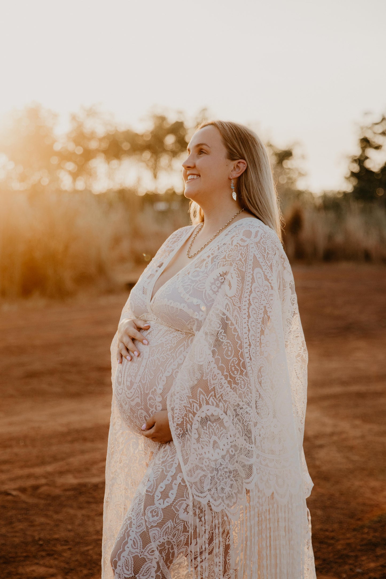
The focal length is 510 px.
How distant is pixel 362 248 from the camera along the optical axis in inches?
619

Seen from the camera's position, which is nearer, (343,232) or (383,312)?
(383,312)

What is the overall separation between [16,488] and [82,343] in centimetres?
359

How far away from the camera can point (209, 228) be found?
91.2 inches

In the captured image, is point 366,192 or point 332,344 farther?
point 366,192

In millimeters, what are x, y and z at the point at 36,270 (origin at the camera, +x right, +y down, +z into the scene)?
(-2873, -346, 9391)

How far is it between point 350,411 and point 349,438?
65 cm

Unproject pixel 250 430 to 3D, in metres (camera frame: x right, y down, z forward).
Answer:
(0.21, 0.51, 1.86)

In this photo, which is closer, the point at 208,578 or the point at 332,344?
the point at 208,578

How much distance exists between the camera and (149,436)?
201 centimetres

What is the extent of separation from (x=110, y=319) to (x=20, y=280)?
2.09m

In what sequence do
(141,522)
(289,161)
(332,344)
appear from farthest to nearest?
(289,161), (332,344), (141,522)

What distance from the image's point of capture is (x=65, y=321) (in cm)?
805

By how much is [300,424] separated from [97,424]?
286 cm

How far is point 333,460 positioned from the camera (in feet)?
13.1

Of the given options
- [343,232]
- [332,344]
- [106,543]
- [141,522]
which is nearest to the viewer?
[141,522]

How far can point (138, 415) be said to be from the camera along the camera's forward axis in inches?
83.6

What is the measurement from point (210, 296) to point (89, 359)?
4.68 m

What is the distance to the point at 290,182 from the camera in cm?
2455

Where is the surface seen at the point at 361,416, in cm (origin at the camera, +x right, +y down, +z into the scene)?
(161, 121, 488)

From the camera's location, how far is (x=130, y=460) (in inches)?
90.0

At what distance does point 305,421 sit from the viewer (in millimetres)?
4773

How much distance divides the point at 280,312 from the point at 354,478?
235 cm
